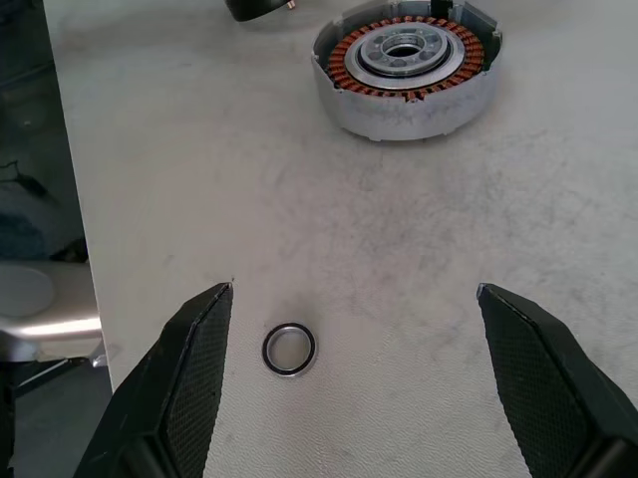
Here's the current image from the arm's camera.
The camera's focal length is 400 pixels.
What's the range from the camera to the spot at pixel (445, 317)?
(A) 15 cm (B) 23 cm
A
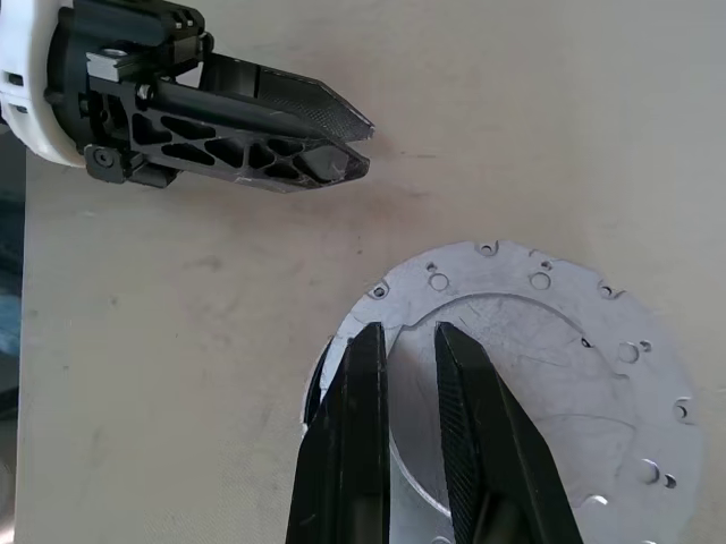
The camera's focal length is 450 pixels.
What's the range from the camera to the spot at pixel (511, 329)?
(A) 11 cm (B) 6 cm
A
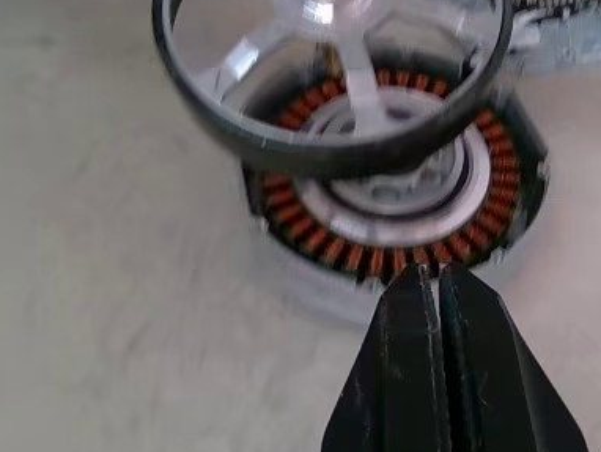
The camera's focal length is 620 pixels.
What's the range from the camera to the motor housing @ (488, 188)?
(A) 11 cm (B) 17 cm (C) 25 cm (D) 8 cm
B
